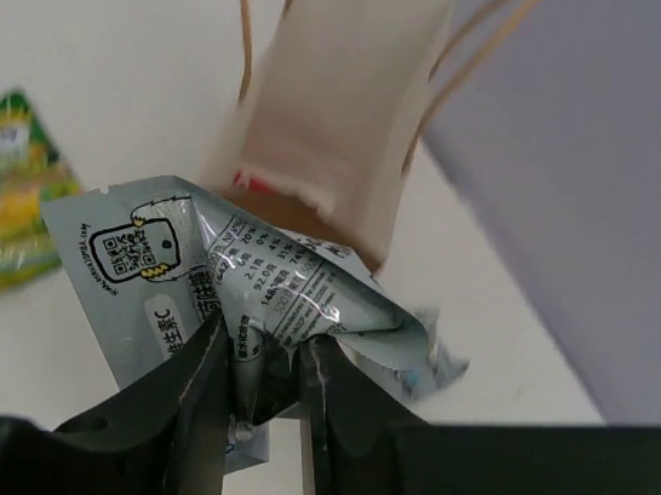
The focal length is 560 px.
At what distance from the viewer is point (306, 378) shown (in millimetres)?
98

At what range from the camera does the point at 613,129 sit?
0.486m

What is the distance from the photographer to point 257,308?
0.422 ft

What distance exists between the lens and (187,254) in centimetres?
13.9

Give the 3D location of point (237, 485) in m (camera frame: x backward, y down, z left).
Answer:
(-0.447, 0.195, 0.076)

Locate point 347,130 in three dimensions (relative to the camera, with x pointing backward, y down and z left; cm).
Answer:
(-49.9, -10.3, -1.4)

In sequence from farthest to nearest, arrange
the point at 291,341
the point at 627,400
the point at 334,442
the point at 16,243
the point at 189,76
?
1. the point at 189,76
2. the point at 627,400
3. the point at 16,243
4. the point at 291,341
5. the point at 334,442

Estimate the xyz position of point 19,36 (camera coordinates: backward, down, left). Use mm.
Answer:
(-581, -228, 336)

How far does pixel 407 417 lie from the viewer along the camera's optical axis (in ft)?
0.259

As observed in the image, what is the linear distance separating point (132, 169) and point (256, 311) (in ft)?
1.530

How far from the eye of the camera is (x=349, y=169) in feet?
1.778

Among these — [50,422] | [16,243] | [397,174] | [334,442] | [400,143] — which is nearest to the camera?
[334,442]

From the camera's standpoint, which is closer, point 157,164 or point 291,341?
point 291,341

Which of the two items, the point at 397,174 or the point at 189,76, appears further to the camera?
the point at 189,76

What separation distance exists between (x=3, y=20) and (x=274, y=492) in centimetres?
56.2

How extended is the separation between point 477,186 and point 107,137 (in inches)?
15.90

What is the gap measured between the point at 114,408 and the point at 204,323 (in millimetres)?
51

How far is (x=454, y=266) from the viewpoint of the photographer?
0.604 m

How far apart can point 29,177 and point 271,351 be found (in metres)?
0.445

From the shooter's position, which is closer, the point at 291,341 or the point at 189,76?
the point at 291,341

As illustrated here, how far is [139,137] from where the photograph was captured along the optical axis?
0.566m

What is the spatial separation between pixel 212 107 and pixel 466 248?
31.8 cm

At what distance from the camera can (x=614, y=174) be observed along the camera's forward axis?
19.56 inches
